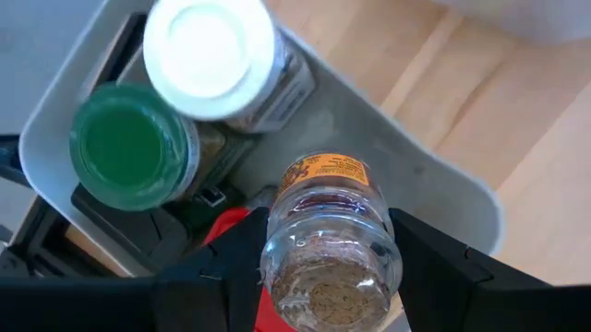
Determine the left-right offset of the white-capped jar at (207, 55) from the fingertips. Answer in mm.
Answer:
Roughly 39 millimetres left.
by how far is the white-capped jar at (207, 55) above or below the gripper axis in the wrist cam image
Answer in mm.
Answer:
About 57 millimetres up.
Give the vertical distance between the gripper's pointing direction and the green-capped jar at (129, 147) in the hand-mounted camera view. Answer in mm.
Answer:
Go 27 millimetres up.
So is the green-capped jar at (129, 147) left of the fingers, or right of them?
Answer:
Going by the photo, left.
